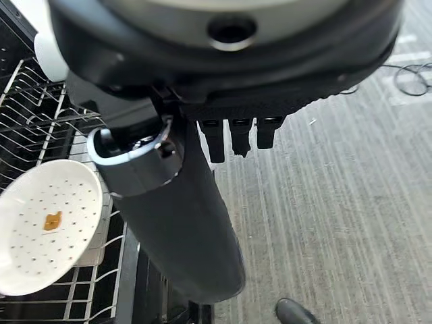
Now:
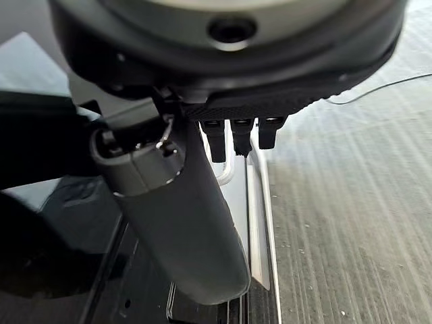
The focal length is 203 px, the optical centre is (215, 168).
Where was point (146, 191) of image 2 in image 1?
on the gripper
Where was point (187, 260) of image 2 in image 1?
on the gripper
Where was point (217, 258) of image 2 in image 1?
on the gripper
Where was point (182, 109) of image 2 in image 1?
on the gripper
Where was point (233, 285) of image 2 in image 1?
on the gripper
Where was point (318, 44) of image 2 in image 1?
on the gripper
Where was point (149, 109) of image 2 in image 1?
on the gripper
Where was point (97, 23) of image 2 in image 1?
on the gripper
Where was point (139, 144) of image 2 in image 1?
on the gripper
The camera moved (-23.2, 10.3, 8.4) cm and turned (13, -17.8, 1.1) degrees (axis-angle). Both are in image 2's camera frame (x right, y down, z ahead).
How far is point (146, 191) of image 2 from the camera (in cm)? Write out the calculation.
Match in image 1: it moves with the camera, so can't triangulate
Estimated depth ≈ 6.3 cm
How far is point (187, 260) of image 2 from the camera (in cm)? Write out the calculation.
Match in image 1: it moves with the camera, so can't triangulate
Estimated depth ≈ 8.4 cm
